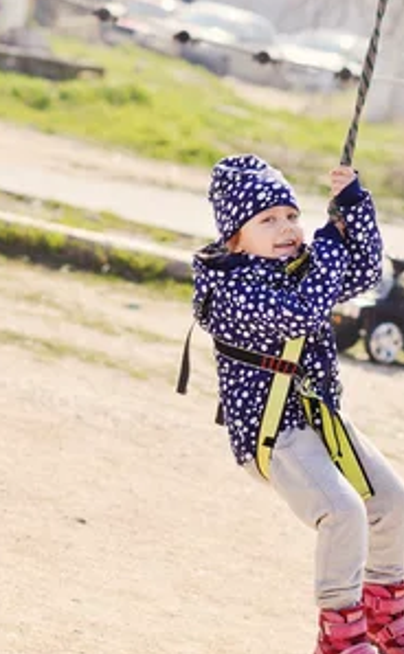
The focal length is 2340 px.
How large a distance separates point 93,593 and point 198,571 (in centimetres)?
72

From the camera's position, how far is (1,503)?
7983 mm

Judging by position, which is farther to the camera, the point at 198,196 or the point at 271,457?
the point at 198,196

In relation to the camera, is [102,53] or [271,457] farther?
[102,53]

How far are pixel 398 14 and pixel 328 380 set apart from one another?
24466 millimetres

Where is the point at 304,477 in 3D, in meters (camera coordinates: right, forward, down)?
(0.25, 5.74, 0.37)

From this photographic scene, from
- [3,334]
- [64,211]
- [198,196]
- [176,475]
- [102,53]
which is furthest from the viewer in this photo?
[102,53]

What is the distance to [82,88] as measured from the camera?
27909 mm

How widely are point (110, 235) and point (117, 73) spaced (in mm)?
19259

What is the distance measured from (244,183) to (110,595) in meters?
1.72

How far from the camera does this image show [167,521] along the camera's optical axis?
330 inches

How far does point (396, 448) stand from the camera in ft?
36.1

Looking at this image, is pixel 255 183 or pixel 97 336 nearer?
pixel 255 183

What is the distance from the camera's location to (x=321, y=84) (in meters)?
50.7

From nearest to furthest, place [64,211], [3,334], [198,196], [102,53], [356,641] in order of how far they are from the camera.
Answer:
[356,641] → [3,334] → [64,211] → [198,196] → [102,53]

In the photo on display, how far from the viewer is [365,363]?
1379 centimetres

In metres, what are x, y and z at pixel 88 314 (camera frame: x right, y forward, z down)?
(-0.62, 12.96, -0.07)

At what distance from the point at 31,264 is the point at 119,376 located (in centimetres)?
340

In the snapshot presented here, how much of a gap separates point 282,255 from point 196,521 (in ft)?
9.08

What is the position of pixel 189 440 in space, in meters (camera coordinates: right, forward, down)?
(-0.05, 10.02, 0.48)

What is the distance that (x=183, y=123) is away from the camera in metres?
27.0

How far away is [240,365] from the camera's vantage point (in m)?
5.87

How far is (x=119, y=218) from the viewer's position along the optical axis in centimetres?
1701
